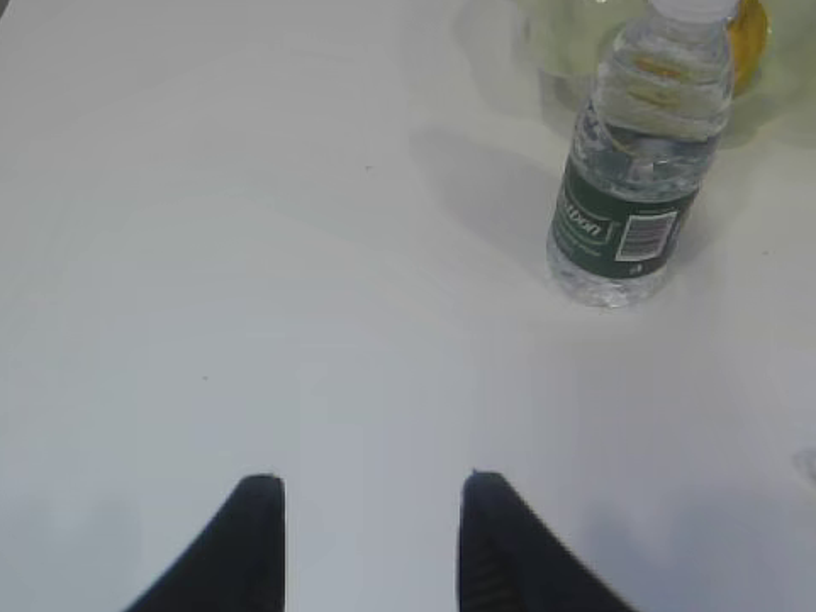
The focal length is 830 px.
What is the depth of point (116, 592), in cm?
34.5
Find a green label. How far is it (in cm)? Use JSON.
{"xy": [620, 239], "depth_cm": 37.0}
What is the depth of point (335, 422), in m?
0.385
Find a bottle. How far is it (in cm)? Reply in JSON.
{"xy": [653, 114], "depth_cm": 32.3}
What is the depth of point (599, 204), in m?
0.361
